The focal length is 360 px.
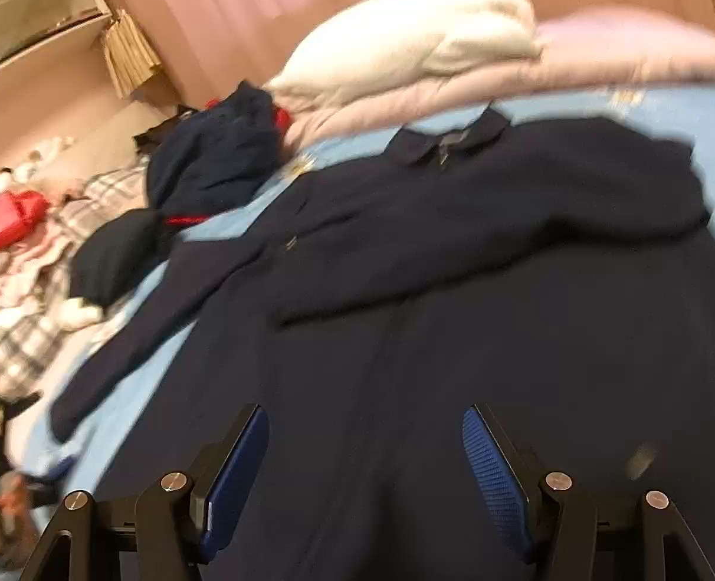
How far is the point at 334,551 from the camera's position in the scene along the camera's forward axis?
151 millimetres

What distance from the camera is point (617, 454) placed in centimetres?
12.0

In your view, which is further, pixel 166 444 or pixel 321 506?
pixel 166 444

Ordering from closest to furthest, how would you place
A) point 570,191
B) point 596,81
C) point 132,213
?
1. point 570,191
2. point 596,81
3. point 132,213

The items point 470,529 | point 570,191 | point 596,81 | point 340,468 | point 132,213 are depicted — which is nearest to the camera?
point 470,529

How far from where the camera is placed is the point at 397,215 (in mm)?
363

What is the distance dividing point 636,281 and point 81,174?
4.470 ft

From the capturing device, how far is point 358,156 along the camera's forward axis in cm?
54.9

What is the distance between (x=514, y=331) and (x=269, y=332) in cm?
21.6

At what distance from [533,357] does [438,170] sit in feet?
0.967

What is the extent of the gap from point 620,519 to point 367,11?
0.753 meters

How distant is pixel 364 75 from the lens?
23.22 inches

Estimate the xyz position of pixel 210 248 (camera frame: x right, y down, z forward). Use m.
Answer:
(-0.227, -0.067, 0.535)

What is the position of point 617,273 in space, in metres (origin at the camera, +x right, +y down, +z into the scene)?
(0.161, -0.014, 0.187)

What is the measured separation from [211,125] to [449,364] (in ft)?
2.002

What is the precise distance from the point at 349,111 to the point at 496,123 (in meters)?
0.313

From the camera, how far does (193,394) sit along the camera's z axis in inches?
12.50

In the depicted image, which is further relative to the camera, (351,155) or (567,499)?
(351,155)

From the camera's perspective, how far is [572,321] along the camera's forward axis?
18.3 cm

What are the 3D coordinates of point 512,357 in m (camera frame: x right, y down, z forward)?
(0.086, 0.036, 0.188)

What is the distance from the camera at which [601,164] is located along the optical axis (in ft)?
0.850

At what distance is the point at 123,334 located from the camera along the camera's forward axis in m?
0.500
